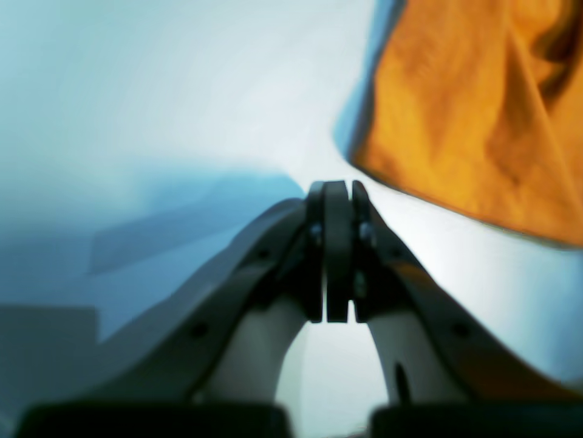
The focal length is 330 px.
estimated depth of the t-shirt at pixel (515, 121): 0.152 m.
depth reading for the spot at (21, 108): 0.108 m.
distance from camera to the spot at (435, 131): 0.141 m.
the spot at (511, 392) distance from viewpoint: 0.047 m.
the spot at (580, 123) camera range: 0.166 m.
